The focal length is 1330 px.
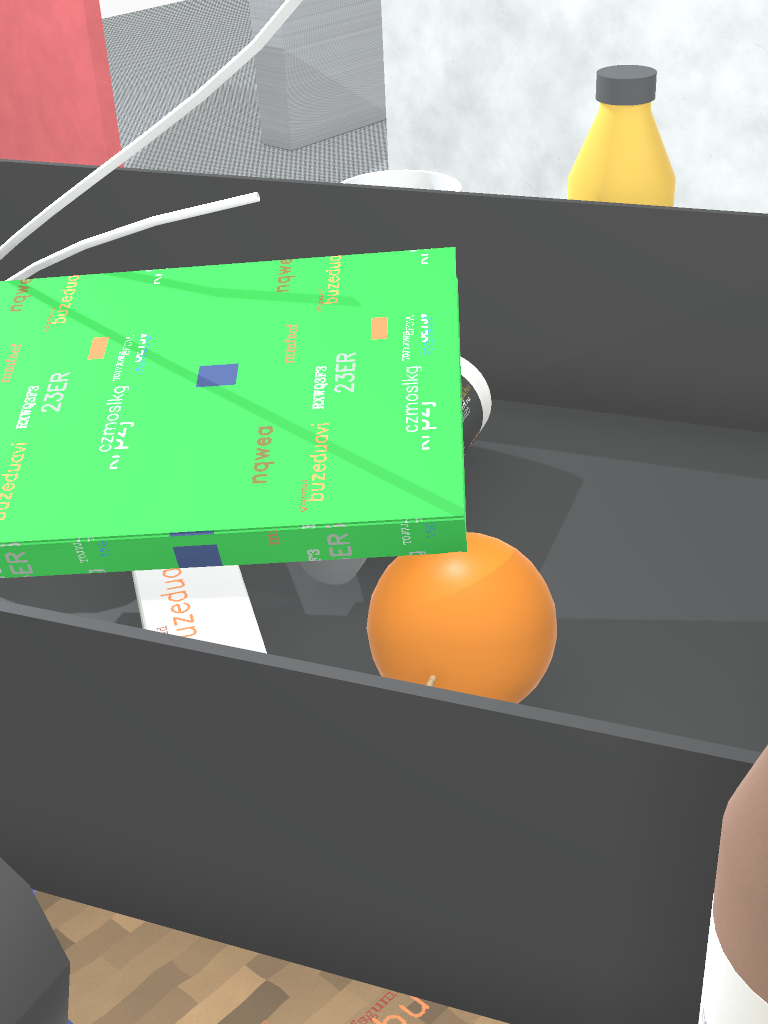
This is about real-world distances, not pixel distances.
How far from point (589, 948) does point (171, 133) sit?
3.98m

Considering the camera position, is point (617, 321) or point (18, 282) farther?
point (617, 321)

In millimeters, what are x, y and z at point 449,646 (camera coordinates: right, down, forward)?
(23, 48, 473)

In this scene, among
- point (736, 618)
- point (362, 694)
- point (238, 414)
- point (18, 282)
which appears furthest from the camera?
point (18, 282)

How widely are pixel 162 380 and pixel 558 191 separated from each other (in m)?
0.73

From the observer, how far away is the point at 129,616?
0.58 metres

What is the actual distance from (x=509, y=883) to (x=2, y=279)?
59.5 centimetres

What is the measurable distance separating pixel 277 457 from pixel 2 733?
0.490 feet

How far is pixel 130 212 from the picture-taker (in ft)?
2.54

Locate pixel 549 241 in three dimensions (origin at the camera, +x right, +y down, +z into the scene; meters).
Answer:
(0.086, -0.141, 0.692)

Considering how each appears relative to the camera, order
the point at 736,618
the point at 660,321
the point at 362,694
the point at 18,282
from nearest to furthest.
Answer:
the point at 362,694 → the point at 736,618 → the point at 18,282 → the point at 660,321

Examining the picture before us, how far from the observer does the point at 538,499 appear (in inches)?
25.77

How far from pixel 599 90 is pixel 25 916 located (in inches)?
20.51

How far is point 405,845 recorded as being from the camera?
1.235 feet

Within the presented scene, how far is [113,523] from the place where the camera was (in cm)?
48.9

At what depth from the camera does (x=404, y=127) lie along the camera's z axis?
1.28 meters

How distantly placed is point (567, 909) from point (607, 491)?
1.054 ft

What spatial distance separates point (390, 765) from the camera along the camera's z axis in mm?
362

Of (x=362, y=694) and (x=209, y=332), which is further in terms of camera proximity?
(x=209, y=332)

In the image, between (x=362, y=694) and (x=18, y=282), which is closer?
(x=362, y=694)

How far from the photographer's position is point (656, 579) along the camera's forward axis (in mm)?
591

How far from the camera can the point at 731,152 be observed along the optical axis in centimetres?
105.6

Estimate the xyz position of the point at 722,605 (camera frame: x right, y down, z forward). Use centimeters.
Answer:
(14.6, 4.0, 57.2)
